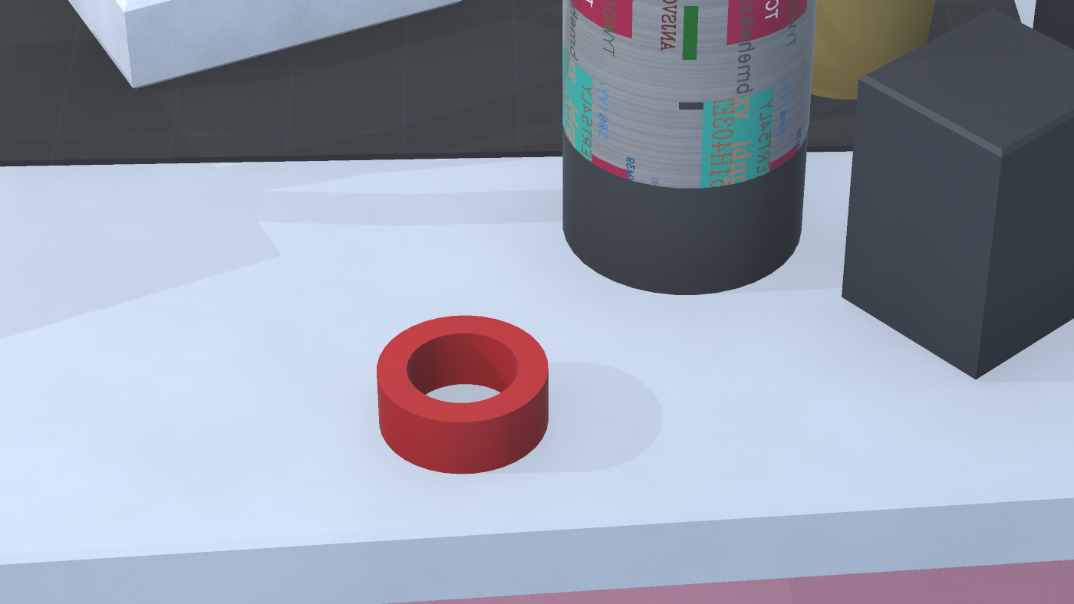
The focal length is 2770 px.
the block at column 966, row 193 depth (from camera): 0.784 m.
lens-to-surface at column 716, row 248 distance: 0.841 m.
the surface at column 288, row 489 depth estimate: 0.779 m.
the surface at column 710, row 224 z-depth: 0.835 m.
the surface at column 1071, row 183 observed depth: 0.799 m.
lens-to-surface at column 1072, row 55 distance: 0.806 m.
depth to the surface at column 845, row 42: 0.917 m.
